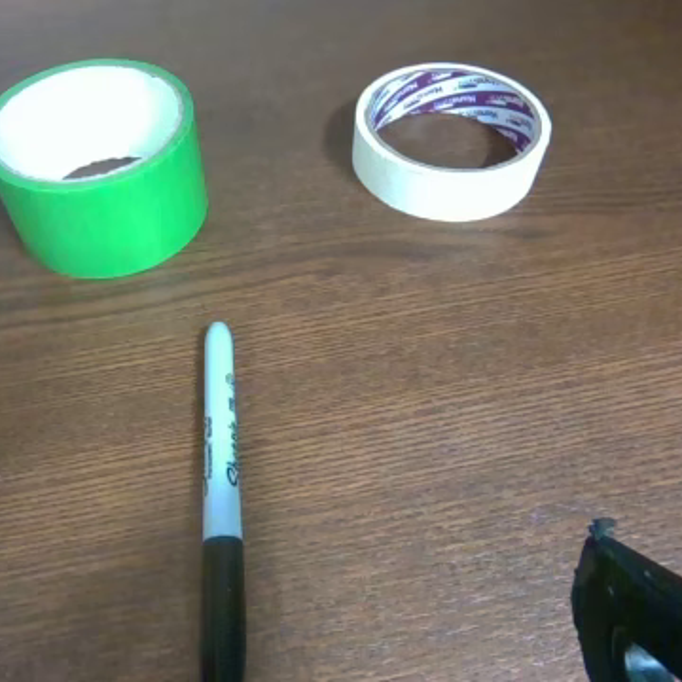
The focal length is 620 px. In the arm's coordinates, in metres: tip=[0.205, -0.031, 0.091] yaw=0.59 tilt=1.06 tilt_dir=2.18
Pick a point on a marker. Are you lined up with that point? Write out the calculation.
Marker: at (220, 495)
Spot straight below the gripper: (286, 667)
Error right in the image ~ -0.021 m
Error up in the image ~ 0.048 m
Image right, in the arm's axes = (cos(yaw), sin(yaw)) = (cos(0.59), sin(0.59)) = (0.831, 0.556)
Image up, in the arm's axes = (-sin(yaw), cos(yaw)) = (-0.556, 0.831)
Move = error right * image right + error up * image up = -0.021 * (0.831, 0.556) + 0.048 * (-0.556, 0.831) = (-0.044, 0.028) m
Target = tip + move = (0.205, -0.031) + (-0.044, 0.028) = (0.161, -0.003) m
Length of the move = sqrt((-0.044)**2 + 0.028**2) = 0.052 m
Lined up (within 0.02 m)? 0.052 >= 0.02, so no
